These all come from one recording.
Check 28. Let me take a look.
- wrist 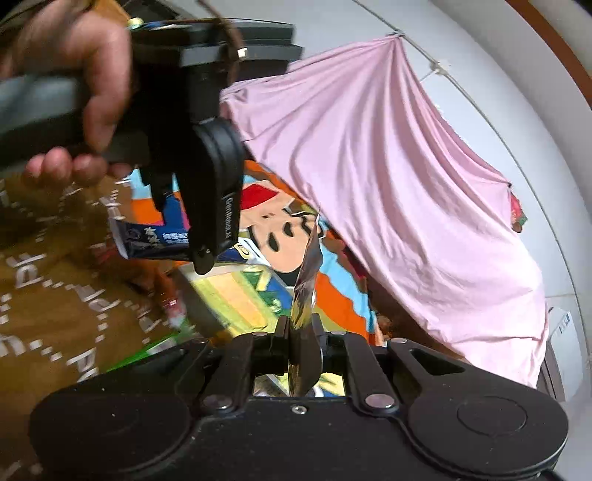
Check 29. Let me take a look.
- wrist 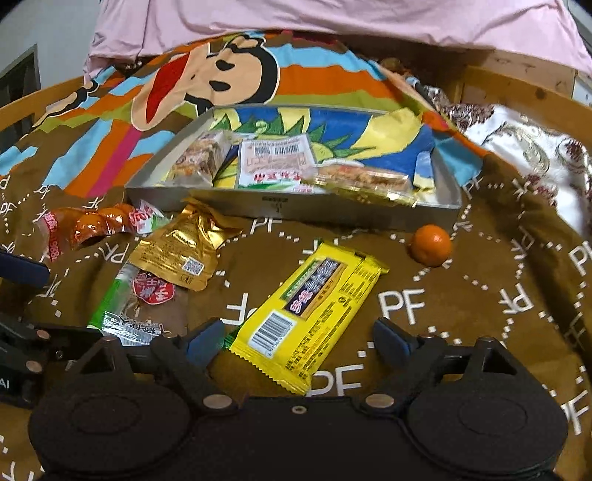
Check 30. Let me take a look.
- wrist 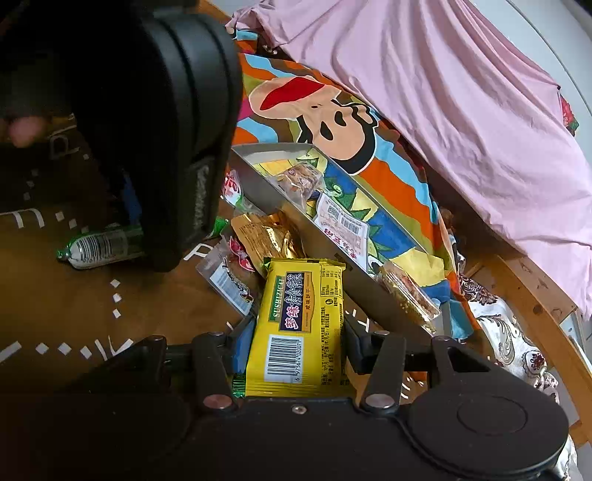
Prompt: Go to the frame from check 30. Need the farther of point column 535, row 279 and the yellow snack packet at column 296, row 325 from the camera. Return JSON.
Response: {"estimate": "point column 535, row 279"}

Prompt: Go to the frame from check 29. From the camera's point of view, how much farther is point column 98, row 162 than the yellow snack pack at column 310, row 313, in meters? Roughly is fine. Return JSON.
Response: {"estimate_m": 0.16}

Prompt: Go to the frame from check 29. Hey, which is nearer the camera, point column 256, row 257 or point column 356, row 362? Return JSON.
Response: {"estimate": "point column 356, row 362"}

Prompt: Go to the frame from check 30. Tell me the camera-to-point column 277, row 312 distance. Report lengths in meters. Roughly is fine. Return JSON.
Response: {"estimate_m": 0.14}

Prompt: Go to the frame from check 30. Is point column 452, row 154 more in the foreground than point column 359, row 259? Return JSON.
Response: {"estimate": false}

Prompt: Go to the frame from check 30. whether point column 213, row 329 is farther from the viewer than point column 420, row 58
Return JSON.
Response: {"estimate": false}

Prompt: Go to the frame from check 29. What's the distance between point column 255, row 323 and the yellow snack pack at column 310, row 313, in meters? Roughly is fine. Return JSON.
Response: {"estimate_m": 0.03}

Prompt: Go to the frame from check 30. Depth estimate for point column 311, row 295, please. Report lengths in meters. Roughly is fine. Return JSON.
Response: {"estimate_m": 0.15}

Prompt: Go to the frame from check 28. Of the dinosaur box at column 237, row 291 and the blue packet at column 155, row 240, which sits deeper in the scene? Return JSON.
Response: {"estimate": "dinosaur box"}

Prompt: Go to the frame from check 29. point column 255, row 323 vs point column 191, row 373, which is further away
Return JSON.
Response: {"estimate": "point column 255, row 323"}

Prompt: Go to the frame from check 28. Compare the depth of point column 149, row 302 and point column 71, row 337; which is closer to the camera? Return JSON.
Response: {"estimate": "point column 71, row 337"}

